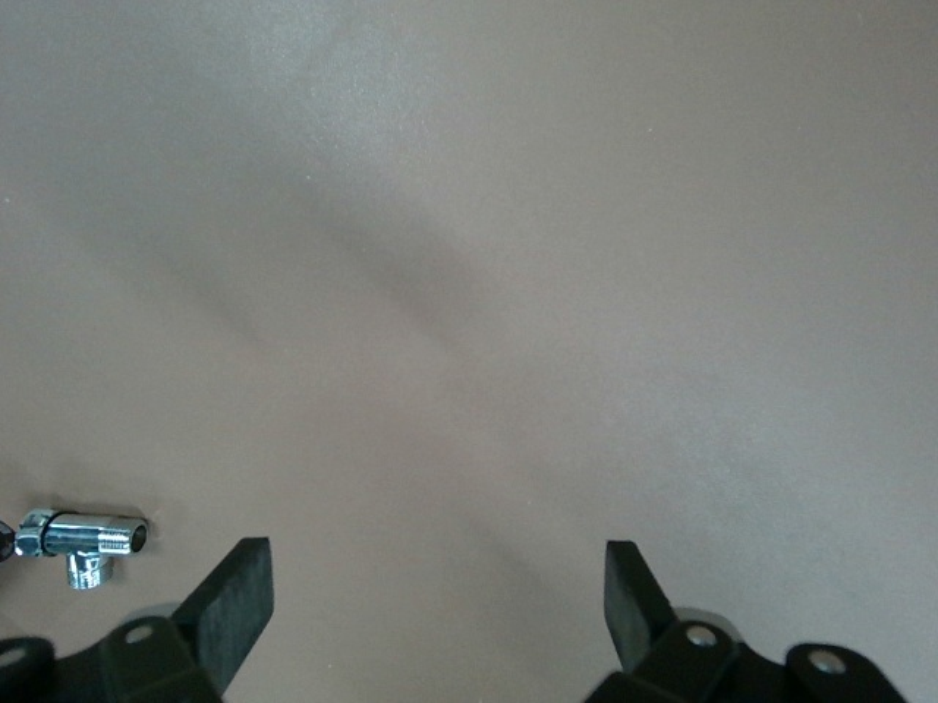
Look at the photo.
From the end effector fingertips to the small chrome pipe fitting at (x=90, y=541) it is 230 millimeters.
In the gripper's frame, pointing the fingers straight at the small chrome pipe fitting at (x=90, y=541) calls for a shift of 189 millimeters left and 44 millimeters down.
